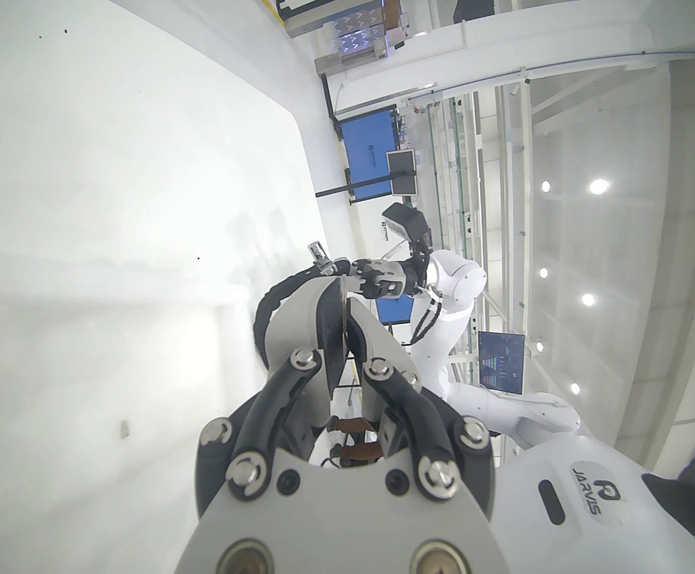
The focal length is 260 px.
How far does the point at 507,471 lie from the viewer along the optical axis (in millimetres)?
444

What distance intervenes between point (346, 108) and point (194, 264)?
428.2cm

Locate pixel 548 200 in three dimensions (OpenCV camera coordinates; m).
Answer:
(3.327, -1.558, 4.009)

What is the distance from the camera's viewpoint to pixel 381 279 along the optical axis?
0.383m

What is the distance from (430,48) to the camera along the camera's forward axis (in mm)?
3152

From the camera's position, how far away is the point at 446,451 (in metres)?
0.063

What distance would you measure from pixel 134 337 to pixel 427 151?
5.325m

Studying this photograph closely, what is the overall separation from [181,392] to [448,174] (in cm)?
534.8

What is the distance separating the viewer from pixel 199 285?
0.274m

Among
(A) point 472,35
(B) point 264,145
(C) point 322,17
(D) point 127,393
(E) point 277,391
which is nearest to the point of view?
(E) point 277,391

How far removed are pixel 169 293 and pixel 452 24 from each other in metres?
4.689

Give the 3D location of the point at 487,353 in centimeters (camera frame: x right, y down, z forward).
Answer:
(193.8, 73.9, 338.9)

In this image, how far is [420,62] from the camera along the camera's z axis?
10.606ft

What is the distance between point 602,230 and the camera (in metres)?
3.279

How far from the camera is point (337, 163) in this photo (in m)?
3.832

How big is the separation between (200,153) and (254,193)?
11.6 cm

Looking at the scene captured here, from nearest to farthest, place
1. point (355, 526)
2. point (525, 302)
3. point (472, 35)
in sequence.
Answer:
point (355, 526), point (472, 35), point (525, 302)

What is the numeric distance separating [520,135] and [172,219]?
5.264 meters

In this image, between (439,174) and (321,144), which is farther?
(439,174)

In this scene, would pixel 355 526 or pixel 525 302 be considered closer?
pixel 355 526

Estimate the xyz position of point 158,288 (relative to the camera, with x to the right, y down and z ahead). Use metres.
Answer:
(-0.162, -0.007, 0.225)

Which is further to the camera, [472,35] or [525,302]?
[525,302]

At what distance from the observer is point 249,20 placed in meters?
1.992
